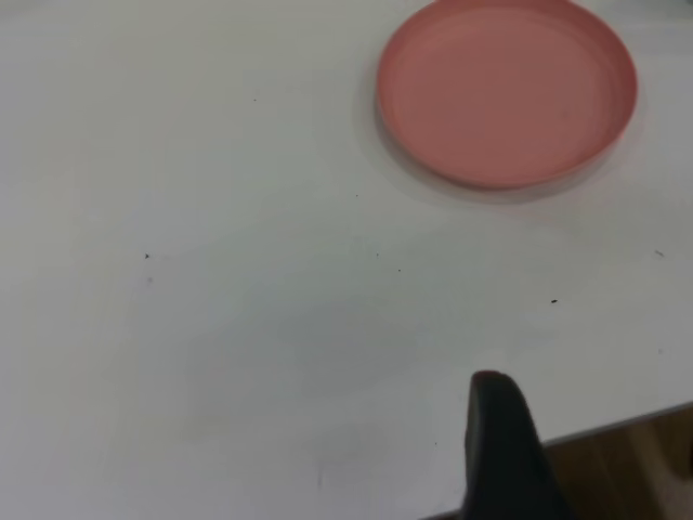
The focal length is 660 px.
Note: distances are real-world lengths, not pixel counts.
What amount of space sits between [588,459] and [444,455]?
0.327 feet

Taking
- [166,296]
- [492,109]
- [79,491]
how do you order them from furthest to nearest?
[492,109] → [166,296] → [79,491]

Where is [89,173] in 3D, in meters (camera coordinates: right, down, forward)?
(-0.211, -0.075, 0.532)

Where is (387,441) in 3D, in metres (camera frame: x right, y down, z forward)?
(0.021, 0.110, 0.421)

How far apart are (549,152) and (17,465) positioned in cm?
43.3

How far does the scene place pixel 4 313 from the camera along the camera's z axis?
0.480 m

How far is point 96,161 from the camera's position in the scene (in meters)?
0.538

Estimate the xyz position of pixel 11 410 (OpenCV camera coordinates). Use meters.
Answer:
(-0.228, 0.095, 0.447)

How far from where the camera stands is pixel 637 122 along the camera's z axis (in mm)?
521

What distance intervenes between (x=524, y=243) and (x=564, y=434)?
13.7 cm

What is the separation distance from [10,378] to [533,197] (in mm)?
392

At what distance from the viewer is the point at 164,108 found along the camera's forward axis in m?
0.559

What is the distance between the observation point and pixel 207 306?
47.3cm

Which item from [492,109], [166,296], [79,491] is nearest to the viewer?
[79,491]

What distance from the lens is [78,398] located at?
44.8 cm

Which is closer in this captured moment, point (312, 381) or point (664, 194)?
point (312, 381)

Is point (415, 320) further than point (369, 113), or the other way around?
point (369, 113)

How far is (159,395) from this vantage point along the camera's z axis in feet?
1.458

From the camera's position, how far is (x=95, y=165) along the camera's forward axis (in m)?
0.536

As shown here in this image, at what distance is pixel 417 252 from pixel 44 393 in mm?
273

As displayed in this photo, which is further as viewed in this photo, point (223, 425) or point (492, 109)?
point (492, 109)

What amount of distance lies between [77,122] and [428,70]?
0.296 meters

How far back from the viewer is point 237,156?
532 mm
